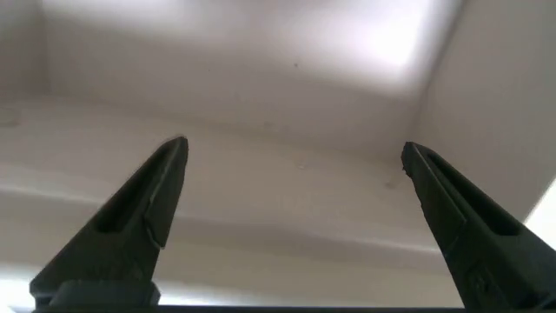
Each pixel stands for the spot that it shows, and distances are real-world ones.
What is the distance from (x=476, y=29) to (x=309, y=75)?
0.120 m

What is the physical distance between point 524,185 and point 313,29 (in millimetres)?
165

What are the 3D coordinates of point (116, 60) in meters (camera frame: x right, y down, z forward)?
(-0.126, -0.075, 0.222)

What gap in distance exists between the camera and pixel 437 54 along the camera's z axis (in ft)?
0.737

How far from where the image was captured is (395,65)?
22.7cm

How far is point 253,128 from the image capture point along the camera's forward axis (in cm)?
25.0

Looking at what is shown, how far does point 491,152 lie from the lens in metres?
0.171

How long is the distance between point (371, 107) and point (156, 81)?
0.592ft

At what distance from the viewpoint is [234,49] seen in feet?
0.720

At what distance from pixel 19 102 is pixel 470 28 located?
0.339 meters

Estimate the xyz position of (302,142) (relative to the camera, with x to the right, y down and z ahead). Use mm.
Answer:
(23, -12, 257)

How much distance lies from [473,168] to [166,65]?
0.232m

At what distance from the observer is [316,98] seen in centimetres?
23.9

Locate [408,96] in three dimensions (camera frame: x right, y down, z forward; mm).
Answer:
(112, -51, 240)

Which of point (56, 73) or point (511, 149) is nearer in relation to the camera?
point (511, 149)

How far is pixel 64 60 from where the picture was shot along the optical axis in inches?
8.70

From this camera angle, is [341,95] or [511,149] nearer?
[511,149]

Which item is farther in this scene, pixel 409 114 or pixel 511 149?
pixel 409 114

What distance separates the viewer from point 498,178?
0.534 feet

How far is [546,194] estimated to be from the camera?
0.450 feet

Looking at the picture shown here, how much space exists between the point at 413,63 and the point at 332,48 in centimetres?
6.8
